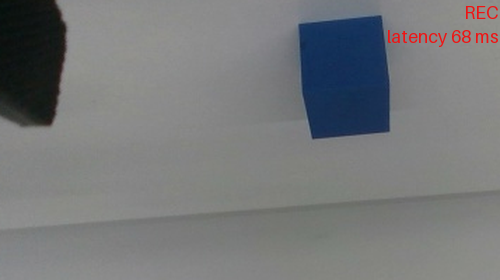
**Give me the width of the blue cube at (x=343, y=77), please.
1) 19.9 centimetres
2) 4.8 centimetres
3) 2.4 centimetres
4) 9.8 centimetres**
2

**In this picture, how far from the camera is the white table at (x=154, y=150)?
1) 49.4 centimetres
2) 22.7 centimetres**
1

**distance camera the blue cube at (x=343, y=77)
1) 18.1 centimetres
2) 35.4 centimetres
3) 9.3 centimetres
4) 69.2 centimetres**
2

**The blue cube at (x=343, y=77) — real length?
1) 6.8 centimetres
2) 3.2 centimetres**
1

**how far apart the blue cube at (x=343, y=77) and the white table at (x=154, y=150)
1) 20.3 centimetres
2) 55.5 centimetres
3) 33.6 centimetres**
1

